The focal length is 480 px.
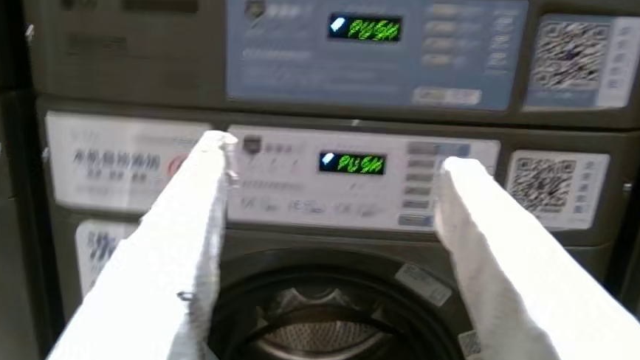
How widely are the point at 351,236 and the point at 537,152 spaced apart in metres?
0.194

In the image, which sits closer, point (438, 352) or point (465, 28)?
point (465, 28)

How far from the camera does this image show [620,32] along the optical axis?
0.444 metres

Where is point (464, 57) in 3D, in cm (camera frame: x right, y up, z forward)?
(12.9, 11.0, 44.0)

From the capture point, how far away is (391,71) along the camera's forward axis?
1.446 ft

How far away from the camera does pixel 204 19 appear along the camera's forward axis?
1.405 feet

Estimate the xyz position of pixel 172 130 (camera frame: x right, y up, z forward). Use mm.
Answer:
(-143, 48, 454)

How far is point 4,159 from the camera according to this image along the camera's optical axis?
48.6 centimetres

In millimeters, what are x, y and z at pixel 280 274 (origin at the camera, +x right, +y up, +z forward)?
(-47, -109, 554)

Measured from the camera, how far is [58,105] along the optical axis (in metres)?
0.458

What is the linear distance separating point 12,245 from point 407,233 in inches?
17.16

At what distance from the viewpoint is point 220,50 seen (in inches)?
17.16

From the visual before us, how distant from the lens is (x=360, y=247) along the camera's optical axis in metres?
0.494

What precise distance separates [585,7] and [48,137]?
1.704ft

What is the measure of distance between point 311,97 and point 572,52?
23.9 cm

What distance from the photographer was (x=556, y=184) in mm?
480

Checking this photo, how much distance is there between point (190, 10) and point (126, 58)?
0.254 ft

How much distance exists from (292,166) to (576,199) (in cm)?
28.3

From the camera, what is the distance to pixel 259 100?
449 mm
